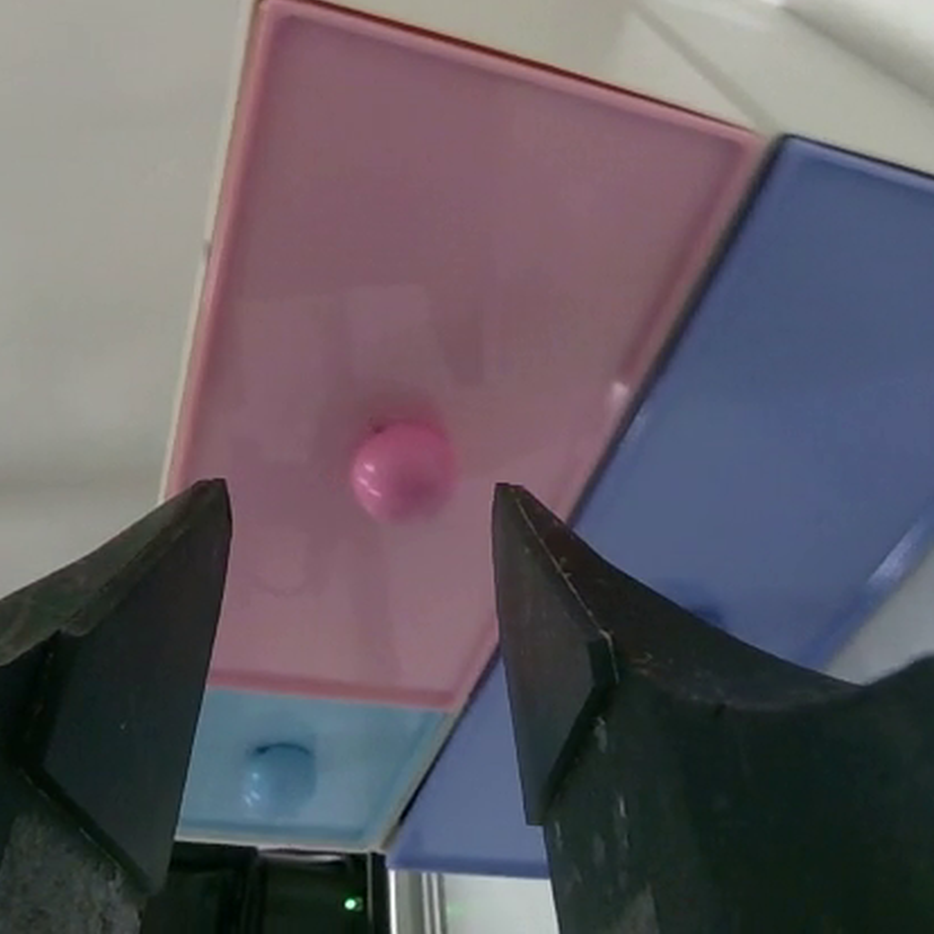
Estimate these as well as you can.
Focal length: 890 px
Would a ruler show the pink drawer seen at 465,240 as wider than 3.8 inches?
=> no
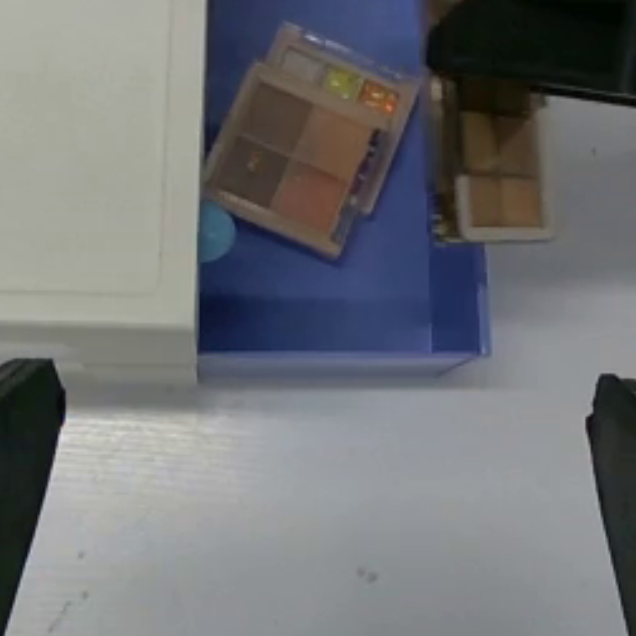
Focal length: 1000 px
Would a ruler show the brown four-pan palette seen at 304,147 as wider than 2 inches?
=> yes
